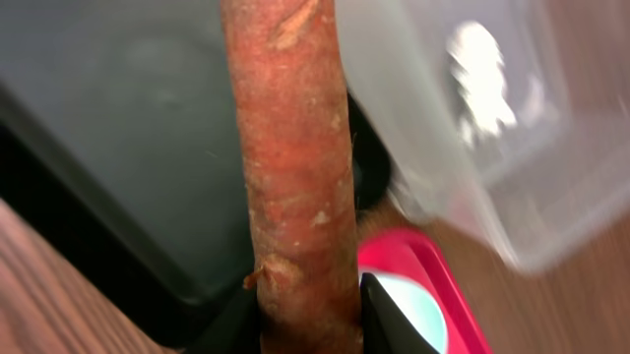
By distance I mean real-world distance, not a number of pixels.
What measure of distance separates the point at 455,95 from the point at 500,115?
0.050 m

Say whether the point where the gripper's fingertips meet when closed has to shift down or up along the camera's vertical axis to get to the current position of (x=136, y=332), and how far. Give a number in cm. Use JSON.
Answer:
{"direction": "down", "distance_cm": 7.7}

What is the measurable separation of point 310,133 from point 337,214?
0.020 m

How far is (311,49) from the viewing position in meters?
0.068

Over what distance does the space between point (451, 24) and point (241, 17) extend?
0.244 m

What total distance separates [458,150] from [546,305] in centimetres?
20.9

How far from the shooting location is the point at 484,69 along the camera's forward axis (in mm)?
251

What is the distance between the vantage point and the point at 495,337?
320 millimetres

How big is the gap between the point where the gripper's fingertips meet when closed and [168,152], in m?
0.162

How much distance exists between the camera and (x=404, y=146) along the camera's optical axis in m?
0.258

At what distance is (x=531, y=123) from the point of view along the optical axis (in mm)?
296

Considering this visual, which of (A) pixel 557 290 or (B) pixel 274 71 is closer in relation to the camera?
(B) pixel 274 71

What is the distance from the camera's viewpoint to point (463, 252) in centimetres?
29.5

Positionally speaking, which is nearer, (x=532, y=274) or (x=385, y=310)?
(x=385, y=310)

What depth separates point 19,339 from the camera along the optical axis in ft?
0.682

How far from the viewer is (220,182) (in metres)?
0.226

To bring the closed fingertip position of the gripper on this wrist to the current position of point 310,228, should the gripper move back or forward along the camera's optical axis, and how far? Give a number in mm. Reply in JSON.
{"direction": "back", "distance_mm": 24}

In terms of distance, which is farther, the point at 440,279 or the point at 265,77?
the point at 440,279

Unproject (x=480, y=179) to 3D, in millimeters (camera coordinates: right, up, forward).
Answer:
(151, -1, 290)

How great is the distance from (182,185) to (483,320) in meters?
0.306

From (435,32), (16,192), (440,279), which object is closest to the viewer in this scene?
(16,192)

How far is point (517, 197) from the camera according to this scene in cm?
30.4

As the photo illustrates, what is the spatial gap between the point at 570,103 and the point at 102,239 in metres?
0.414

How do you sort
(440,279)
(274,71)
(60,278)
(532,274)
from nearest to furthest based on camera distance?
1. (274,71)
2. (60,278)
3. (440,279)
4. (532,274)

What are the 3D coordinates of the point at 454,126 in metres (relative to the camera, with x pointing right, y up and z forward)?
(0.118, 0.044, 0.269)

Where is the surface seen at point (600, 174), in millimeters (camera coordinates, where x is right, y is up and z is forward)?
(299, 4, 331)

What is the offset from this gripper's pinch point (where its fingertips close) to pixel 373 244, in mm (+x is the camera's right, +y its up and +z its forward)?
(49, -21, 169)
